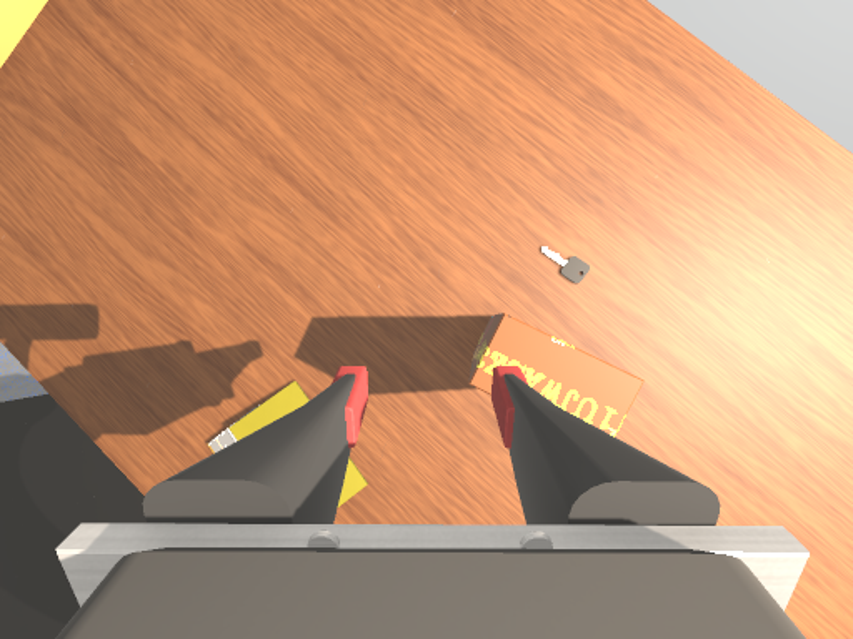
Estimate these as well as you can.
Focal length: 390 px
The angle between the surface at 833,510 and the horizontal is 0 degrees.
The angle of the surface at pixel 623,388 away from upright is 90 degrees.
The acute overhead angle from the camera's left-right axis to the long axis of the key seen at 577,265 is 36 degrees.
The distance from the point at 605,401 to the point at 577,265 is 203 millimetres.
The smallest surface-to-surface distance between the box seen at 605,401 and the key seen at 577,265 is 59 millimetres.
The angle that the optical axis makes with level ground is 82 degrees.
